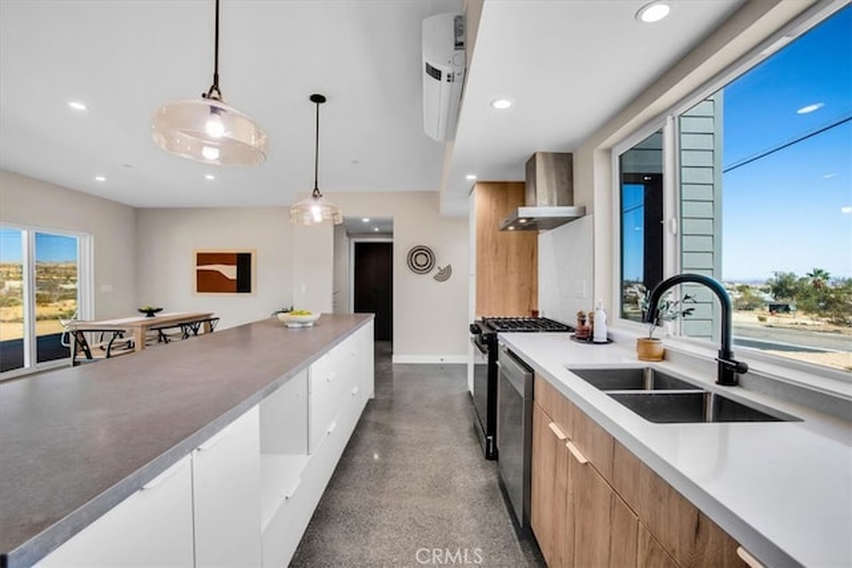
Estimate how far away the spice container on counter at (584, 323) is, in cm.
212.3
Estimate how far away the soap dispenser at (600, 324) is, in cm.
203.3
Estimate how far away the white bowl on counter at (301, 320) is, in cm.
271.9
